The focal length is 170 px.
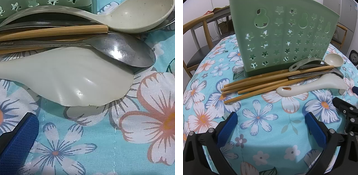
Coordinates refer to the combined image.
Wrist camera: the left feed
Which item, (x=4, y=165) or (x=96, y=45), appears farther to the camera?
(x=96, y=45)

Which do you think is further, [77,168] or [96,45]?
[96,45]

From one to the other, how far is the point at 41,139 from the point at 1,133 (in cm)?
3.3

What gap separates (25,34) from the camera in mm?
136

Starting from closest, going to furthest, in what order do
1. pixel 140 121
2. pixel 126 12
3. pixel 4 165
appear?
pixel 4 165
pixel 140 121
pixel 126 12

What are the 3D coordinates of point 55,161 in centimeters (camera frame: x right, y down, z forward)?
(-2.0, 4.3, 9.2)

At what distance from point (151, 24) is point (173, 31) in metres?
0.034

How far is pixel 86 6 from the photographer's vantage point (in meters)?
0.143

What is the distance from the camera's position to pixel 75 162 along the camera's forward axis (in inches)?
3.58

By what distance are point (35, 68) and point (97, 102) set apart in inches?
2.00

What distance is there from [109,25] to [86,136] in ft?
0.290

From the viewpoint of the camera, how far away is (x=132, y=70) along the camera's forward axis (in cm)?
12.0

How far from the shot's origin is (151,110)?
105 mm

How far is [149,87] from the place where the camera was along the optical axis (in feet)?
0.369

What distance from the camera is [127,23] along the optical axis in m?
0.135

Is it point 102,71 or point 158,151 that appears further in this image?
point 102,71

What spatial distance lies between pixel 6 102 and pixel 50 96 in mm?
41

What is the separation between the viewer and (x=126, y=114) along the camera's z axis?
4.08 inches

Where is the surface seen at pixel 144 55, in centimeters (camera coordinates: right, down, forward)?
(4.3, -2.3, 12.1)

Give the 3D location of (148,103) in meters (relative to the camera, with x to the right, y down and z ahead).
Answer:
(0.040, 0.011, 0.107)

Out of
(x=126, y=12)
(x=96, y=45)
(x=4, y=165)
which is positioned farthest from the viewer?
(x=126, y=12)

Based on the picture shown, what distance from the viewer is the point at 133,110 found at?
4.13 inches
